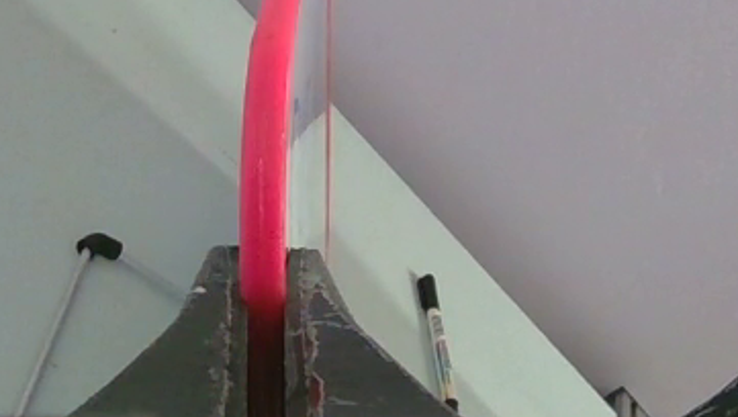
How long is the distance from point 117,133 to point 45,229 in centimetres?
12.2

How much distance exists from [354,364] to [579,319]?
2.720ft

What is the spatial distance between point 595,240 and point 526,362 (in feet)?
0.50

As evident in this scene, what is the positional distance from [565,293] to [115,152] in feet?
1.68

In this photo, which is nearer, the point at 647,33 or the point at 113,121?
the point at 113,121

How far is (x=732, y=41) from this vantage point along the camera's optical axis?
0.79 metres

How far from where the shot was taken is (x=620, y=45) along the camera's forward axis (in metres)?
0.82

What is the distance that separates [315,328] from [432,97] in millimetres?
779

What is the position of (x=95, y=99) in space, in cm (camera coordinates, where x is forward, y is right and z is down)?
(55.0, -17.7, -7.1)

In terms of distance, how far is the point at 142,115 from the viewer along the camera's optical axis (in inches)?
22.89

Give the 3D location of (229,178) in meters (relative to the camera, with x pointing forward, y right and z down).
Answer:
(0.615, -0.099, -0.021)

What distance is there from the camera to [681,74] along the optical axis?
2.664 feet

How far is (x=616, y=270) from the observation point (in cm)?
87.2

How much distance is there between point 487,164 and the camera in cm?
87.4

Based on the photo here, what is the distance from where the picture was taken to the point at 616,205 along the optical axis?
856mm

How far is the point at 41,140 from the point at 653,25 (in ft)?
1.84

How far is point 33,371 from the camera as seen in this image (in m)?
0.37

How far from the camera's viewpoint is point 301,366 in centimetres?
9.5

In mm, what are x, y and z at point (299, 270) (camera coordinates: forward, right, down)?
(129, -11, 9)
